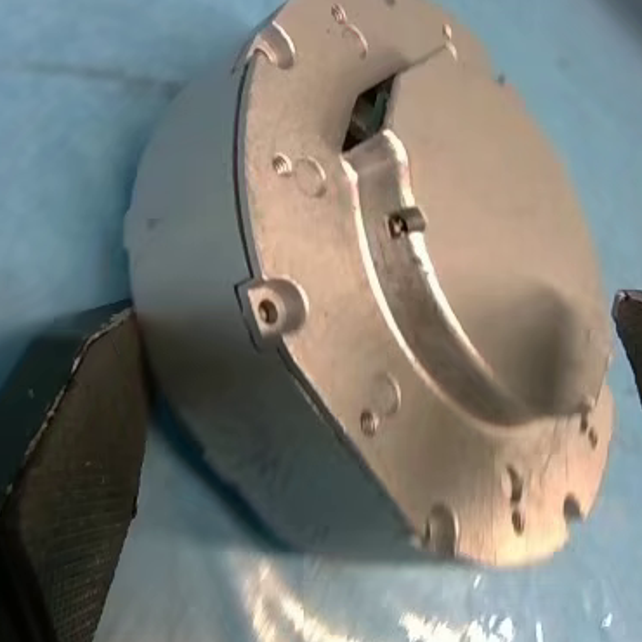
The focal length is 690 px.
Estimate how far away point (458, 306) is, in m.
0.091
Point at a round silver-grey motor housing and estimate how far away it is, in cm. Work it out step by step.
Location: (372, 307)
Opposite edges: (224, 63), (542, 556)
Apparent size = sqrt((542 - 224)^2 + (556 - 63)^2) = 587 px
Real size: about 8.3 cm
Distance from the camera = focal length * real size / apparent size = 690 * 8.3 / 587 = 9.8 cm
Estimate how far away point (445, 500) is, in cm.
8.6
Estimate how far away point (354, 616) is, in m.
0.113
